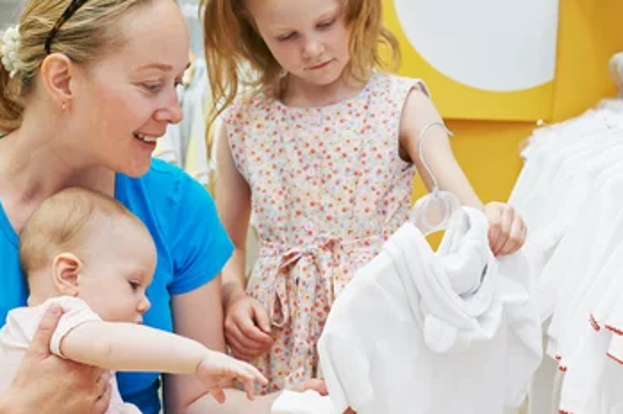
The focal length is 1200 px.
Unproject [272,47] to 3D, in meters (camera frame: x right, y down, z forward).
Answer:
(-0.06, -0.26, 1.99)

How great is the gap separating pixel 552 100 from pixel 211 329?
131 centimetres

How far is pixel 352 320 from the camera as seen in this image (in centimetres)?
143

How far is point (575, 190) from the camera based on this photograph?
6.47ft

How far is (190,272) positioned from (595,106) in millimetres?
1310

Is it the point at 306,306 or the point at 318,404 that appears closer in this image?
the point at 318,404

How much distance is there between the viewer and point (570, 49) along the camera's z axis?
2771mm

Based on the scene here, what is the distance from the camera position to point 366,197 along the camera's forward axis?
2030 mm

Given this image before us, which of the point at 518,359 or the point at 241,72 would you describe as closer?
the point at 518,359

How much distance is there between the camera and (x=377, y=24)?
2024 mm

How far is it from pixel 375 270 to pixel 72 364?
398 mm

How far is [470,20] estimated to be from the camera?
2.80m

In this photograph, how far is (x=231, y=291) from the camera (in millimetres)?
1930

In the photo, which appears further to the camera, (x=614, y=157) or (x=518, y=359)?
(x=614, y=157)

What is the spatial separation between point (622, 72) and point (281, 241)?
927mm

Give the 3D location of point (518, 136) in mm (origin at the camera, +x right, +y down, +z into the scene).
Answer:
(490, -167, 2845)

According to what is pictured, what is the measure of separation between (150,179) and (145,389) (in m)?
0.31

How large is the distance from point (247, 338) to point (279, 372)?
151 mm

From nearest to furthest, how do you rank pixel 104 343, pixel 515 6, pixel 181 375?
pixel 104 343
pixel 181 375
pixel 515 6

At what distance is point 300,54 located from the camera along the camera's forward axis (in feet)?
6.38

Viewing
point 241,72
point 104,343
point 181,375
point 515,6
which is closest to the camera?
point 104,343

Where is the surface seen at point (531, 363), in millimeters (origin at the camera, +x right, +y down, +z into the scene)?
(295, 210, 1611)

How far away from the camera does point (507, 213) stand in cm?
160
